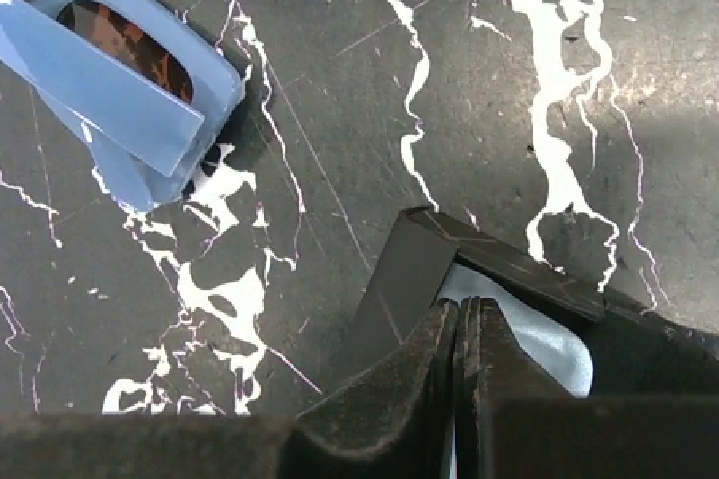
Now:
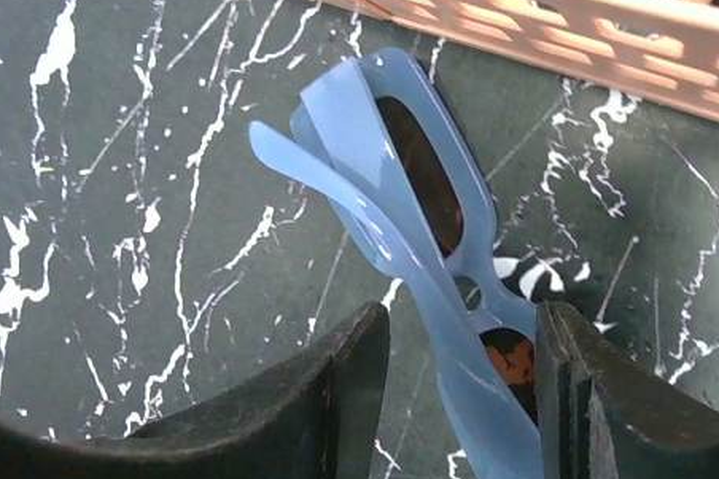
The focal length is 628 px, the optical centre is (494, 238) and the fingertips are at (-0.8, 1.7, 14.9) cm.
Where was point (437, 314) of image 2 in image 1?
out of view
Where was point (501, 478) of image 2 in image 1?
[90, 118]
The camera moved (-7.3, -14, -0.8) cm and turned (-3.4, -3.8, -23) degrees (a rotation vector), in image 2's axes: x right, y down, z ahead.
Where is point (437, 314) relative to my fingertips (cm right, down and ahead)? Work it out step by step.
Same point in image 1: out of view, so can't triangulate
Depth: about 16.3 cm
Right of the camera = (x - centre x) * depth / focal length = (437 - 494) * 16.3 / 628 = -1.5 cm
Down from the camera = (y - centre y) * depth / focal length = (314 - 238) * 16.3 / 628 = 2.0 cm
Offset = (right, down, depth) - fingertips = (-1.5, 2.0, 16.3) - (-0.8, 1.7, 14.9) = (-0.7, 0.3, 1.4) cm
Between the fingers? maybe
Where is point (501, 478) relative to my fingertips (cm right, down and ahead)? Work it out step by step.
Same point in image 1: (90, 118)
Lens distortion: small
Corrected for the turn = (90, 118) rotated by (3.4, 3.8, 23) degrees = (222, -54)
Shift in y = -54 - 478 = -532 px
Pixels from centre = -54 - 238 = -292 px
Depth = (focal length * move down - pixels from centre * move ahead) / shift = (628 * (-14) - (-292) * (-0.8)) / (-532) = (-8792 - 233.6) / (-532) = -9025.6 / (-532) = 17.0 cm
Right of the camera = (x - centre x) * depth / focal length = (501 - 494) * 17.0 / 628 = 0.2 cm
Down from the camera = (y - centre y) * depth / focal length = (478 - 238) * 17.0 / 628 = 6.5 cm
Offset = (right, down, depth) - fingertips = (0.2, 6.5, 17.0) - (-0.8, 1.7, 14.9) = (1.0, 4.8, 2.1) cm
Between the fingers? no
